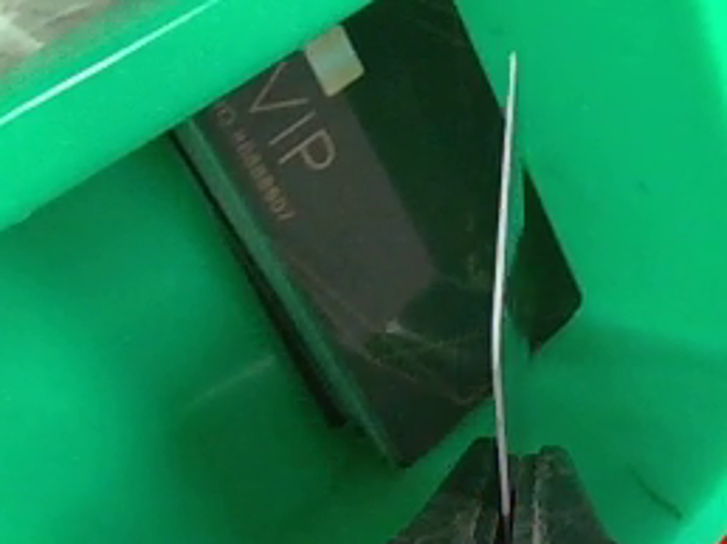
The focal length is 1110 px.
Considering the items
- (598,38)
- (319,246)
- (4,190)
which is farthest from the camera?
(319,246)

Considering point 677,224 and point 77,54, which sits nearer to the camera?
point 77,54

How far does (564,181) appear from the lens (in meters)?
0.212

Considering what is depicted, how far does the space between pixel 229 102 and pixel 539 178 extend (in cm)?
6.5

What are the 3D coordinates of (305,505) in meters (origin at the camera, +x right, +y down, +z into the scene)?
(-0.011, 0.047, 0.226)

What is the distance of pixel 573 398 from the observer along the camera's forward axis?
0.216 meters

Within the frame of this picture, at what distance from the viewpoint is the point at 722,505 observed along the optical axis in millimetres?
179

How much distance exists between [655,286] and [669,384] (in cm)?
1.9

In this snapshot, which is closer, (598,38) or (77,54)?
(77,54)

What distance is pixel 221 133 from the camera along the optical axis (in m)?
0.187

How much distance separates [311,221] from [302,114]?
1.8 centimetres

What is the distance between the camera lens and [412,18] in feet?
0.658

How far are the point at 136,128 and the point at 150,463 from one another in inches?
4.16

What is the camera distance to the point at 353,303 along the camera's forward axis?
205 millimetres

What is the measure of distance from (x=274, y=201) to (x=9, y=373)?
0.168 feet

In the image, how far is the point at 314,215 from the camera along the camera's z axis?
0.198 meters

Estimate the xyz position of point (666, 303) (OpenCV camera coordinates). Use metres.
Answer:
(0.059, 0.006, 0.209)

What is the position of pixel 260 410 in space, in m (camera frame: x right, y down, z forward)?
(-0.019, 0.027, 0.218)

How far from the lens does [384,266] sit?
0.678ft

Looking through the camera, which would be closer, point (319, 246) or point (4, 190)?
point (4, 190)

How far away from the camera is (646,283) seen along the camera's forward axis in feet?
0.691

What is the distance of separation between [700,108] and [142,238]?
9.7 cm

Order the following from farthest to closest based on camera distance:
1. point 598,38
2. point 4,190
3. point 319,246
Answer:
point 319,246, point 598,38, point 4,190
